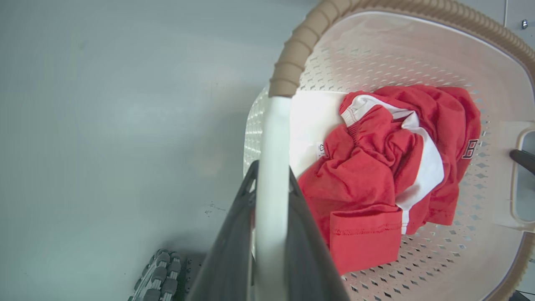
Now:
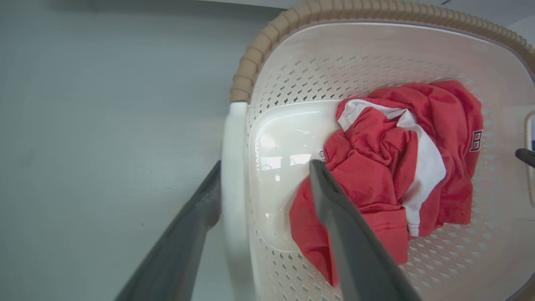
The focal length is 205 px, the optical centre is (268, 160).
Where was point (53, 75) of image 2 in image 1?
out of view
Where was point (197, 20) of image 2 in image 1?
out of view
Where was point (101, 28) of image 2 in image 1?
out of view
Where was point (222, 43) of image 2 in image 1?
out of view
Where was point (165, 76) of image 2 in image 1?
out of view
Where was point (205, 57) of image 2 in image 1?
out of view
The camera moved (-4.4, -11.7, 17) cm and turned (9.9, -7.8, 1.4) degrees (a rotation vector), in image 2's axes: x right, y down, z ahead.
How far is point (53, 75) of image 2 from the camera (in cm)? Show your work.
Match in image 1: out of view, so can't triangulate
Depth by eye ≈ 20.8 cm
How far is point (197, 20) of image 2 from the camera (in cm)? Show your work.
Match in image 1: out of view, so can't triangulate
Depth by eye ≈ 24.8 cm
